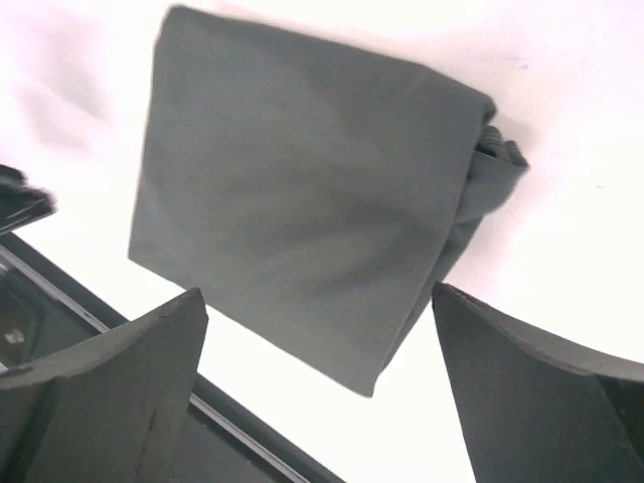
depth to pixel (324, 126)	9.8 inches
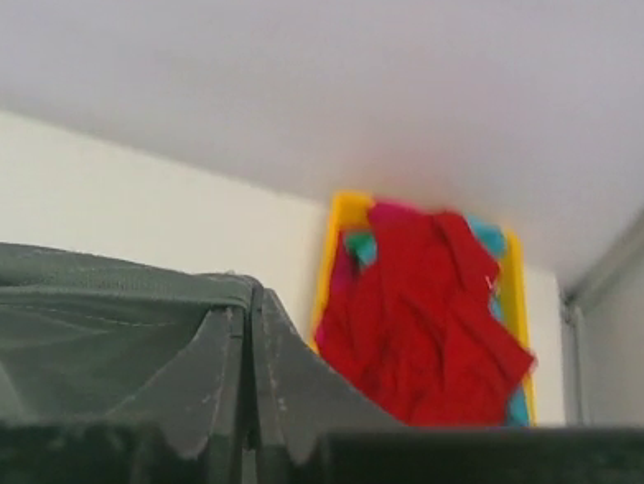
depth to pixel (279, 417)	3.0 inches
